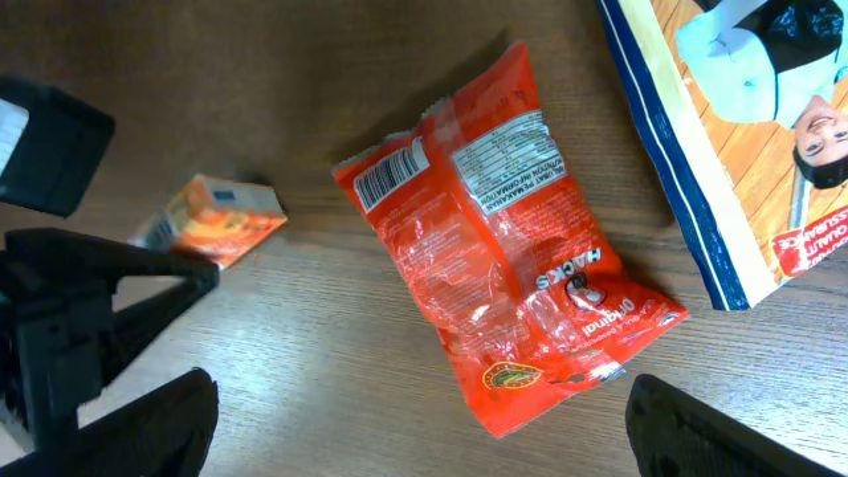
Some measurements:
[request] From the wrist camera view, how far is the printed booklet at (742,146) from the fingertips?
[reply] 0.139 meters
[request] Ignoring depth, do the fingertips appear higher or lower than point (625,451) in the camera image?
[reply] Higher
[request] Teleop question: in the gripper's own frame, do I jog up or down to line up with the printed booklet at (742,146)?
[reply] Up
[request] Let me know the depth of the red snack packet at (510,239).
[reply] 0.181 meters
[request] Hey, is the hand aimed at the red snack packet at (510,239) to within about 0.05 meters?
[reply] Yes
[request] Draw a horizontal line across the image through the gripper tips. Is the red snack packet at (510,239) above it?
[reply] Yes
